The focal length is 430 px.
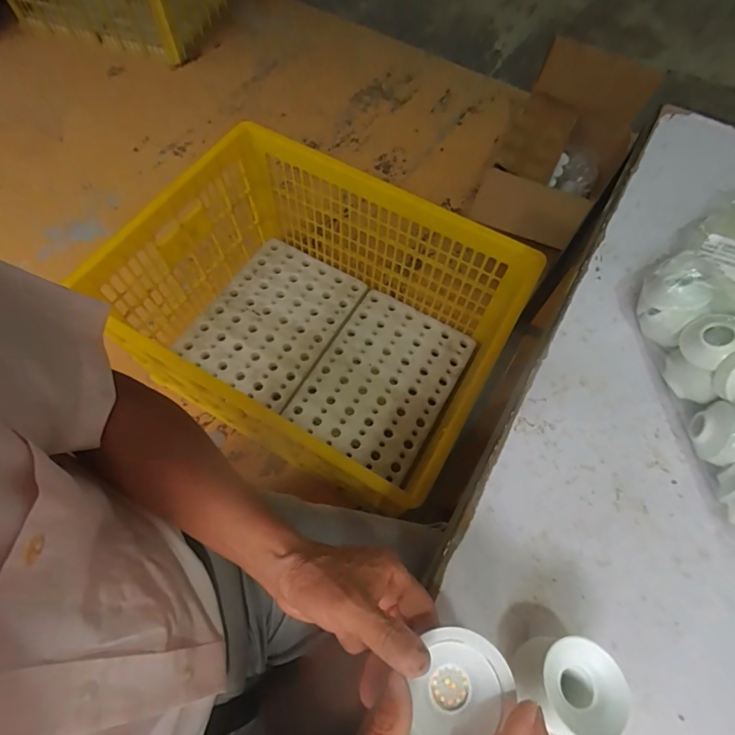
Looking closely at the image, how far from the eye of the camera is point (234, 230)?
1.341 m

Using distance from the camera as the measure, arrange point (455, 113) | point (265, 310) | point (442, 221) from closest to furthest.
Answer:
point (442, 221) < point (265, 310) < point (455, 113)

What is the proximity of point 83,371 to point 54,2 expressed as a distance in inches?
89.63

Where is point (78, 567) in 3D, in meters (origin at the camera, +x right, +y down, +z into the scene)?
(-0.163, 0.112, 0.242)

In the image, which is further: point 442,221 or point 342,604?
point 442,221

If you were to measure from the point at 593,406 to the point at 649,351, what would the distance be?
96 mm

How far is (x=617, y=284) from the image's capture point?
0.519 m

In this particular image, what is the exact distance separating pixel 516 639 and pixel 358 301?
42.67 inches

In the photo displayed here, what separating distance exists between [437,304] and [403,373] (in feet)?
0.776

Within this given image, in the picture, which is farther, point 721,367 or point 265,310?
point 265,310

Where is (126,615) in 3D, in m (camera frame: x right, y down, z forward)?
(-0.152, 0.156, 0.271)

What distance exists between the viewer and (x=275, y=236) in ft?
4.749

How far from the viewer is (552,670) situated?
293mm

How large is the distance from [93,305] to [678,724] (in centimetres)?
55.8

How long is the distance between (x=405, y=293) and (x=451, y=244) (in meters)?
0.317

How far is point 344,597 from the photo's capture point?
0.868 ft

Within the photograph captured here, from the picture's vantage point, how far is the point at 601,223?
0.566 meters

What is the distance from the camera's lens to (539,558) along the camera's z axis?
38.4cm

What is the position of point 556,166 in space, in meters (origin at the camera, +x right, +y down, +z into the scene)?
(0.594, -0.634, 1.357)

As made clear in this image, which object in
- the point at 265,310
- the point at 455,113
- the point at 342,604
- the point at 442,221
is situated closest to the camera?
the point at 342,604

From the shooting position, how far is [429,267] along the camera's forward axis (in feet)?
3.881

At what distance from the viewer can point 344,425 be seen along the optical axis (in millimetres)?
1181
